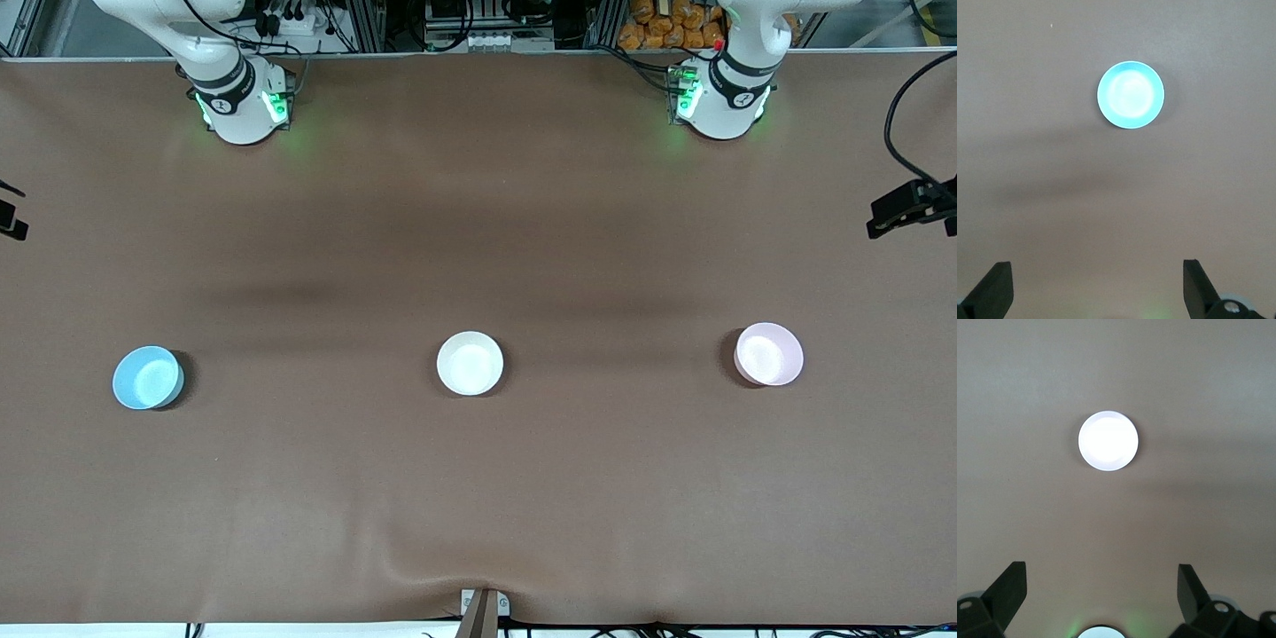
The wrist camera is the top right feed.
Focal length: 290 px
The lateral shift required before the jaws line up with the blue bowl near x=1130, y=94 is 1.6 inches right.
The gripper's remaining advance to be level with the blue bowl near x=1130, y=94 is 16.5 inches.
